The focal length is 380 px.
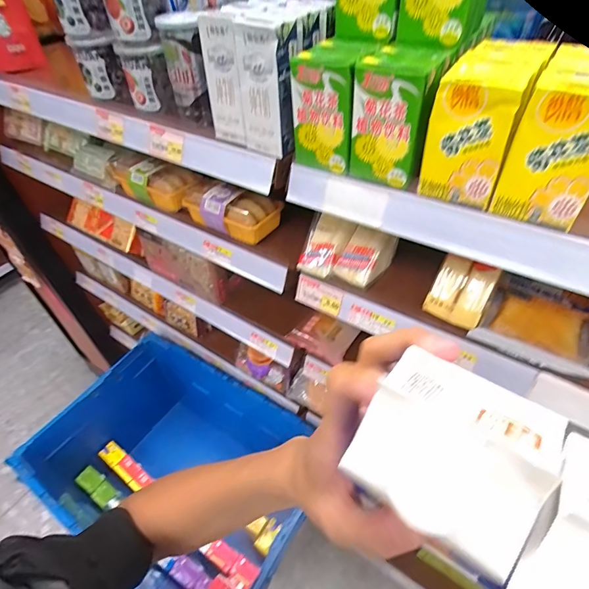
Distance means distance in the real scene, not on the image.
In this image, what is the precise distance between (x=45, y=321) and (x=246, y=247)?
2138mm

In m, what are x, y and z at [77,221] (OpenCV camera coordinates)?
(-0.575, -0.194, 1.002)

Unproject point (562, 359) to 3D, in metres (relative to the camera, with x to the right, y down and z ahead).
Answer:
(0.288, 0.070, 0.407)

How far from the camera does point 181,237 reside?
0.67 m

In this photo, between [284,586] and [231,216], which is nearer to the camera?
[231,216]

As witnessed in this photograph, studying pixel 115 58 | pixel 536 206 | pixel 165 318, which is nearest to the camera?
pixel 536 206

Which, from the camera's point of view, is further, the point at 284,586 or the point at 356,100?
the point at 284,586

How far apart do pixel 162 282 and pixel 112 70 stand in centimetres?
42.0

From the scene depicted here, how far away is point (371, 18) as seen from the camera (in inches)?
14.81

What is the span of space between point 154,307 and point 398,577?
119.2cm

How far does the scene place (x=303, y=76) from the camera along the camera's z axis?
0.35 meters

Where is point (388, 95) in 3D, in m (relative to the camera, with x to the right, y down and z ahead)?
(0.081, -0.172, 0.328)

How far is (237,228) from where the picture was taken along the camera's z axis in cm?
58.9

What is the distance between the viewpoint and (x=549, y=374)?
0.42 meters

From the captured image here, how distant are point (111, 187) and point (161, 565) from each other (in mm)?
813

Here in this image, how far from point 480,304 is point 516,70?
24.9 cm

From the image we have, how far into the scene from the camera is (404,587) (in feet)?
4.08

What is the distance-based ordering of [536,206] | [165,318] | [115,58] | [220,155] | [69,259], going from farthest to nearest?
1. [69,259]
2. [165,318]
3. [115,58]
4. [220,155]
5. [536,206]

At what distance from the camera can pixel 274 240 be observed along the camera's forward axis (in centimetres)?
63.9

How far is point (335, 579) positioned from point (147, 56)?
1.54 metres

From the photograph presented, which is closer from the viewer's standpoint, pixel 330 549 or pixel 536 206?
pixel 536 206

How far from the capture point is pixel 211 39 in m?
0.41

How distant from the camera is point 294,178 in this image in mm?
432
